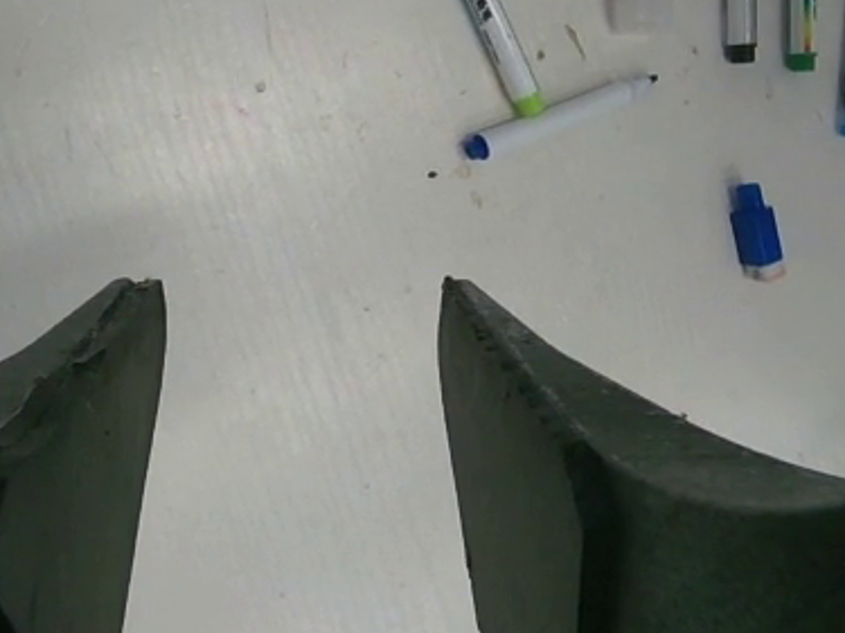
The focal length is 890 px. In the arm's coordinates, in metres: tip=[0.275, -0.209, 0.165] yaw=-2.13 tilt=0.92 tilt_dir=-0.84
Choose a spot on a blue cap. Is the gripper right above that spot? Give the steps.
Blue cap: at (753, 228)
Where the gripper would land: (148, 243)
Error right in the picture ≈ 0.244 m
Error up in the picture ≈ 0.003 m
Picture right, in the arm's axes = (cos(yaw), sin(yaw)) = (cos(-2.13), sin(-2.13)) = (-0.531, -0.848)
Picture up, in the arm's axes = (-sin(yaw), cos(yaw)) = (0.848, -0.531)
Move = error right × picture right + error up × picture up = 0.244 × (-0.531, -0.848) + 0.003 × (0.848, -0.531) = (-0.127, -0.209) m
Target = tip + move = (0.275, -0.209) + (-0.127, -0.209) = (0.148, -0.418) m
Length of the move = √((-0.127)² + (-0.209)²) = 0.245 m
Lined up (within 0.02 m)? 0.245 ≥ 0.02, so no
